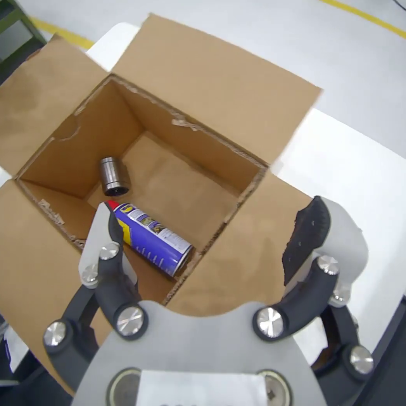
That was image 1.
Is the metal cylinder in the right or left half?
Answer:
Left
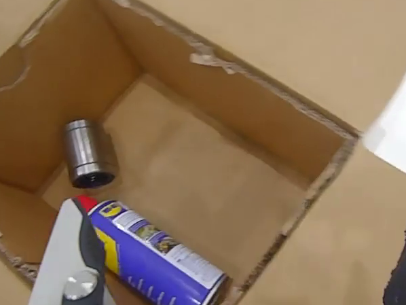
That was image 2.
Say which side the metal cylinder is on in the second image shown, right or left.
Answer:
Left
